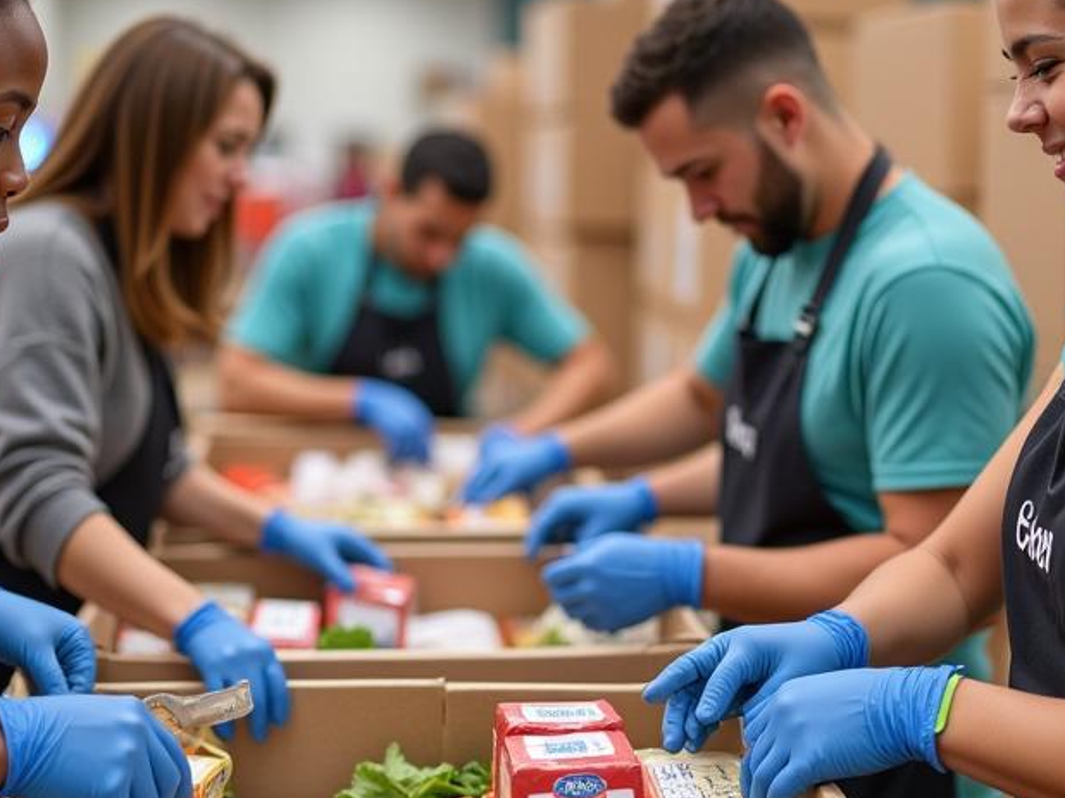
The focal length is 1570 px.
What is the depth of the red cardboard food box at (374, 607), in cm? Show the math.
Endpoints: (325, 606), (412, 606)
Actual size ≈ 12.7 cm
Size in the image = 412 - 325 = 87 px
Distance from the camera = focal length × actual size / size in the image = 1570 × 12.7 / 87 = 229.2 cm
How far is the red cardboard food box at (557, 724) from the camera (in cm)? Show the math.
Endpoints: (491, 769), (623, 721)
Actual size ≈ 13.6 cm
Size in the image = √((623 - 491)² + (769 - 721)²) = 140 px
Distance from the camera = focal length × actual size / size in the image = 1570 × 13.6 / 140 = 152.5 cm
